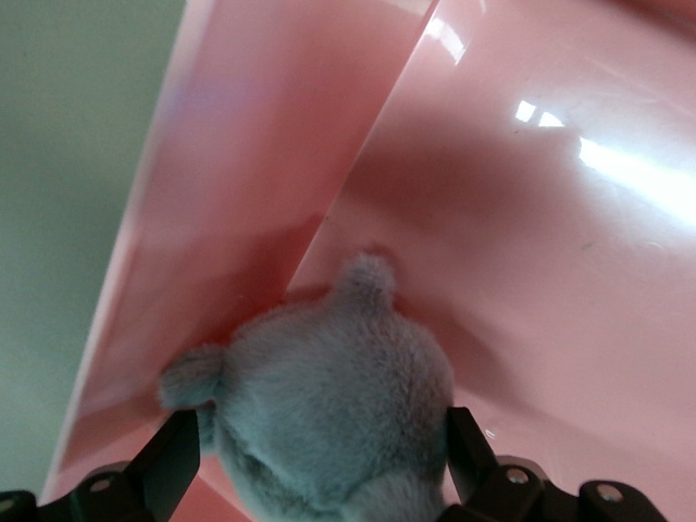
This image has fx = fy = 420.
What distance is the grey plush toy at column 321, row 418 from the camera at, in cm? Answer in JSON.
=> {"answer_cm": 12.9}
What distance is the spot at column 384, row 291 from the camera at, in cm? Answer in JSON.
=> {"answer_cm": 14.9}
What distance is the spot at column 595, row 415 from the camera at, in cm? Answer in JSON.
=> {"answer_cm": 16.2}
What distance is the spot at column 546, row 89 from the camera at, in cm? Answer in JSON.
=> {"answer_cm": 14.0}
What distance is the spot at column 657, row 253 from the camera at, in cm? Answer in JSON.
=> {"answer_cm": 14.1}
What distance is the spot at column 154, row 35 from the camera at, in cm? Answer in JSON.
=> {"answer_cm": 18.6}
